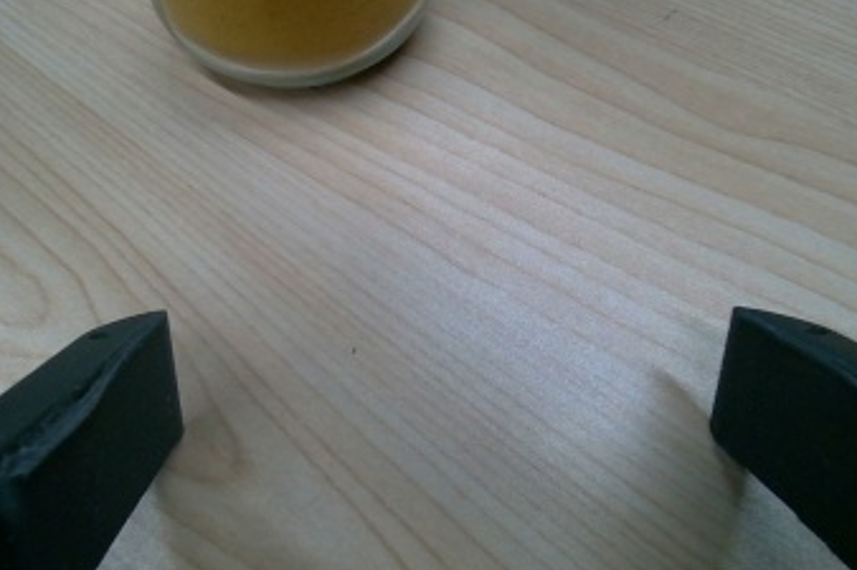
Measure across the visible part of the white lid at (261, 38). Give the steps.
Actual span ≈ 4.9 cm
Endpoints: (176, 38), (406, 38)
Apparent span = 406 − 176 = 230 px
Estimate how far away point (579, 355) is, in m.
0.10
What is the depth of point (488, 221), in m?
0.11
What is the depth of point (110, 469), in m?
0.07
